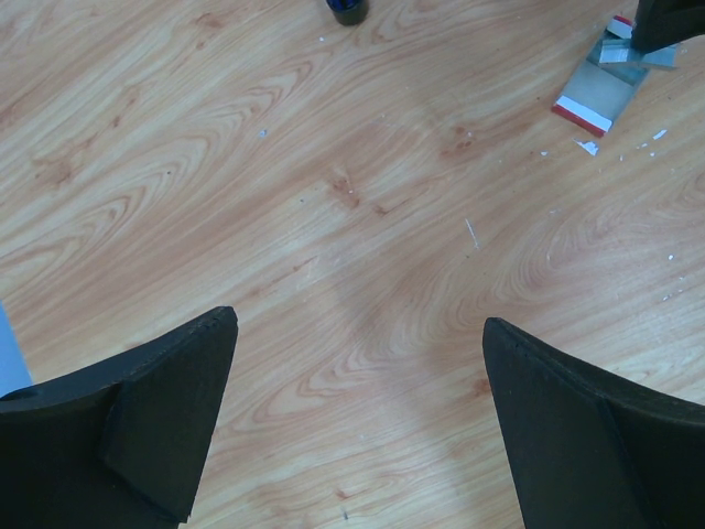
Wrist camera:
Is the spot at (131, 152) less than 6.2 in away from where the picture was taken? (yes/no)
No.
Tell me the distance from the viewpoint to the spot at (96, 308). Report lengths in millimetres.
About 361 mm.
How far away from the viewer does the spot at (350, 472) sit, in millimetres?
About 310 mm.
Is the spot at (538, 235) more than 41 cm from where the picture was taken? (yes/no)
No.
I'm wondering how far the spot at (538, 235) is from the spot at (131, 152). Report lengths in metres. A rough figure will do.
About 0.33 m.
